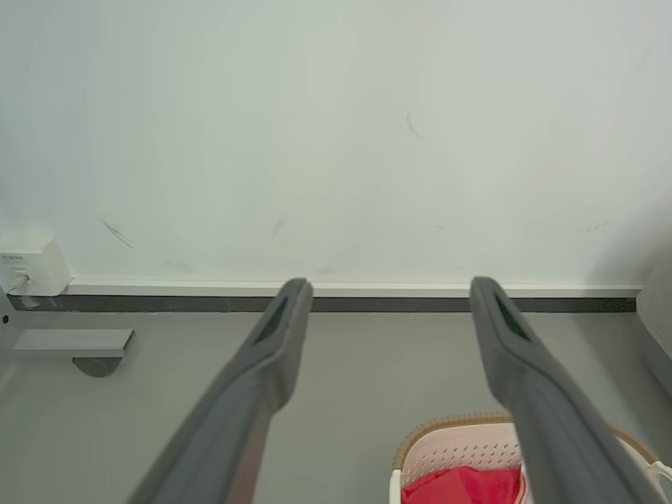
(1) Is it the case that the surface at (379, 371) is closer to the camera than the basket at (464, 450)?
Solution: No.
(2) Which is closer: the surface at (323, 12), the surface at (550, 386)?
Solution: Between the surface at (323, 12) and the surface at (550, 386), the one that comes first in depth is the surface at (550, 386).
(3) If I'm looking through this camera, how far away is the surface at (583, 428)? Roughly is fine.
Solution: The distance from the camera to the surface at (583, 428) is 6 centimetres.
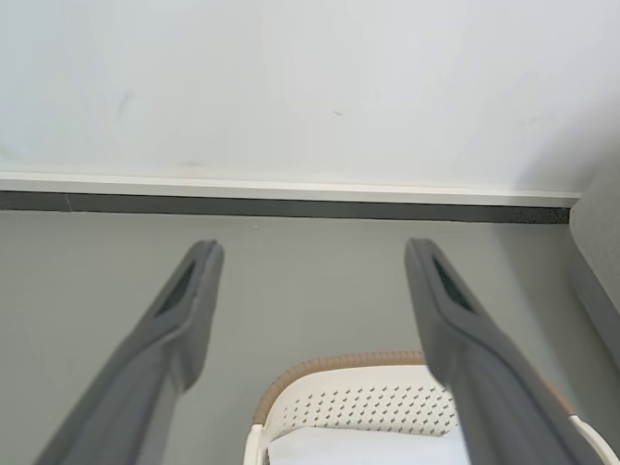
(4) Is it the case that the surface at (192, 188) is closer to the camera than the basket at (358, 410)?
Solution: No.
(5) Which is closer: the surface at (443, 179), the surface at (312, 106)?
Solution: Between the surface at (443, 179) and the surface at (312, 106), the one that comes first in depth is the surface at (312, 106).
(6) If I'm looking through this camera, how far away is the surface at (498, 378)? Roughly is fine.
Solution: The distance from the camera to the surface at (498, 378) is 7 centimetres.
